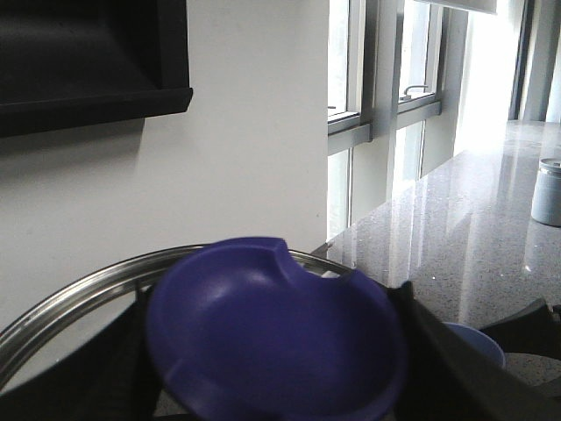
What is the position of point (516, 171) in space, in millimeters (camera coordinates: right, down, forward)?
(689, -63, 1275)

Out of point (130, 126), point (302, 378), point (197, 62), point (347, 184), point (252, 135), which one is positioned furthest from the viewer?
point (347, 184)

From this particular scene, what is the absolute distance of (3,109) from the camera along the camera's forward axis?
28.9 centimetres

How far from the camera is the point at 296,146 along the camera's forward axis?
2.293ft

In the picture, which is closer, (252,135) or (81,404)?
(81,404)

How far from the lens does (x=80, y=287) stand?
18.0cm

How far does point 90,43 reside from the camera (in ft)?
1.18

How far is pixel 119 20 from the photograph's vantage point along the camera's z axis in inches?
14.94

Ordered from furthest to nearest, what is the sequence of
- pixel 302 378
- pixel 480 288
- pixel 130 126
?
1. pixel 480 288
2. pixel 130 126
3. pixel 302 378

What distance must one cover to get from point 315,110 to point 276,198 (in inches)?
6.55

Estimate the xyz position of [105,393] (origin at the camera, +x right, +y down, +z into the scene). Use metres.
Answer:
(-0.028, 0.032, 0.069)

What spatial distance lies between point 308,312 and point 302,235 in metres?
0.67

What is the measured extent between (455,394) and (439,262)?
0.73 metres

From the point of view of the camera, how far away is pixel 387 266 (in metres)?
0.75

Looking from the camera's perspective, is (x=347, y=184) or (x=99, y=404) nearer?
(x=99, y=404)

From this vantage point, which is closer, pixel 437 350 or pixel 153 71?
pixel 437 350

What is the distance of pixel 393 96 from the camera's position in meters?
1.62

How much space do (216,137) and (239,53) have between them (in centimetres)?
11.2

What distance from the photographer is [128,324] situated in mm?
88

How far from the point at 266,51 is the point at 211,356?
1.805 ft

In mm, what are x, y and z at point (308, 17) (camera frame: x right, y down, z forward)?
(42, -265, 658)

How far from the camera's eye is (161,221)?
0.50 meters
